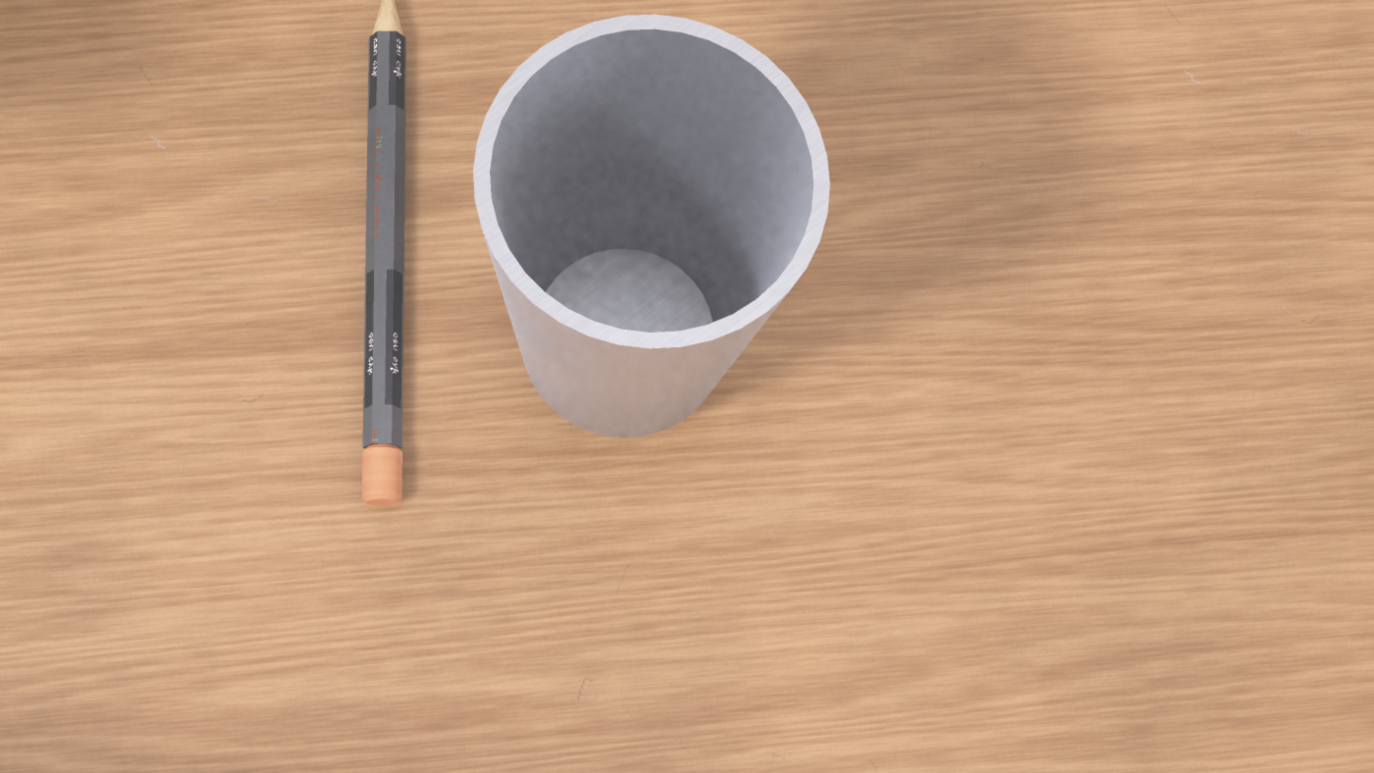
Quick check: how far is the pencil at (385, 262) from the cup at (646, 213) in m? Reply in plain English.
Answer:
The actual distance between the pencil at (385, 262) and the cup at (646, 213) is close to 0.059 m.
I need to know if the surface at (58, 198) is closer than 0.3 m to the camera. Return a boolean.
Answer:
False
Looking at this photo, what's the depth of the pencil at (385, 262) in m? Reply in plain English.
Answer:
From the viewpoint of this photo, the pencil at (385, 262) is 0.512 m away.
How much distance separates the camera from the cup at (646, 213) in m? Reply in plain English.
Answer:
The cup at (646, 213) has a depth from the camera of 0.505 m.
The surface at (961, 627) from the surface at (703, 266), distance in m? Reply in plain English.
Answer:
The real-world distance between the surface at (961, 627) and the surface at (703, 266) is approximately 0.097 m.
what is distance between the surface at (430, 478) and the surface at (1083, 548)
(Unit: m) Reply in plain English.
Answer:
Measured point to point, the surface at (430, 478) and the surface at (1083, 548) are 0.145 m apart.
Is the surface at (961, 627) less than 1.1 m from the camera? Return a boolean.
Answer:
True
